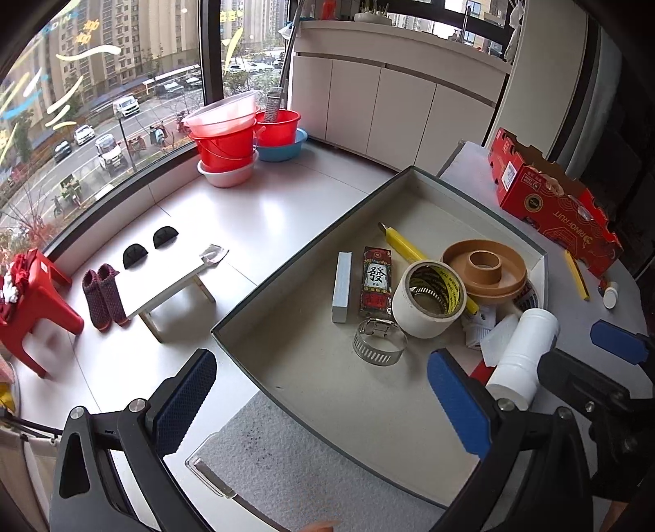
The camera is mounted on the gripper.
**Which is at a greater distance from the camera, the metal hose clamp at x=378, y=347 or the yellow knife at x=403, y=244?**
The yellow knife.

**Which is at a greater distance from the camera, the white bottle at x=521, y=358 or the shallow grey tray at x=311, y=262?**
The shallow grey tray.

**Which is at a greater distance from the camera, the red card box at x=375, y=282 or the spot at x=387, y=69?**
The spot at x=387, y=69.

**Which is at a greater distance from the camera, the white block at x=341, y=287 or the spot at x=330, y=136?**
The spot at x=330, y=136.

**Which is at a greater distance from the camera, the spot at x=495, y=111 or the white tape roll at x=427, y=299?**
The spot at x=495, y=111.

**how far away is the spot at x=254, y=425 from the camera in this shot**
13.3 cm.

